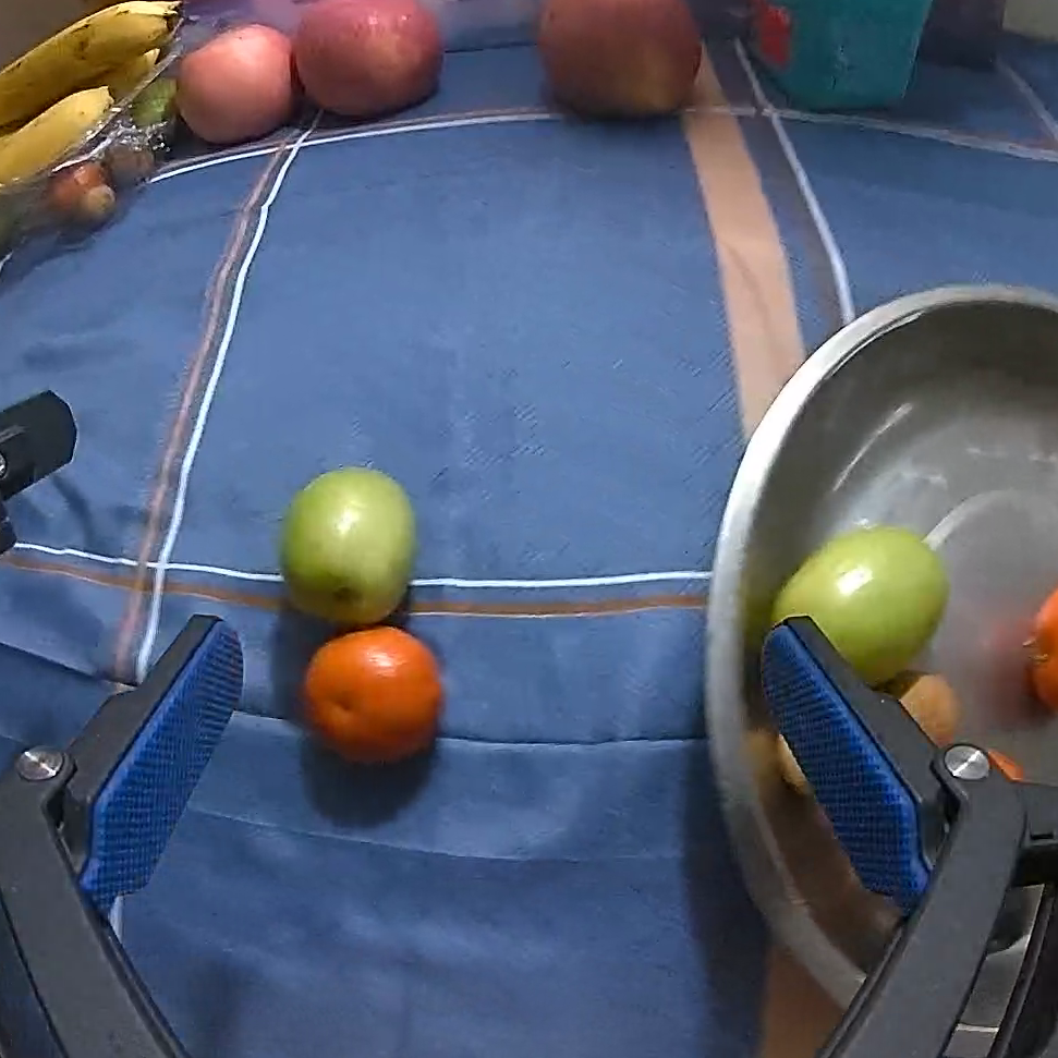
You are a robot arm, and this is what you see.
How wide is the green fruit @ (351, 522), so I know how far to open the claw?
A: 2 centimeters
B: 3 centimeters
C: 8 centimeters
B
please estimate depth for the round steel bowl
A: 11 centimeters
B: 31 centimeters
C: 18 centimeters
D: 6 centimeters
C
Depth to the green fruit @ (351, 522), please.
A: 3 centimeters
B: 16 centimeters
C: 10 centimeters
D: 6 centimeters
B
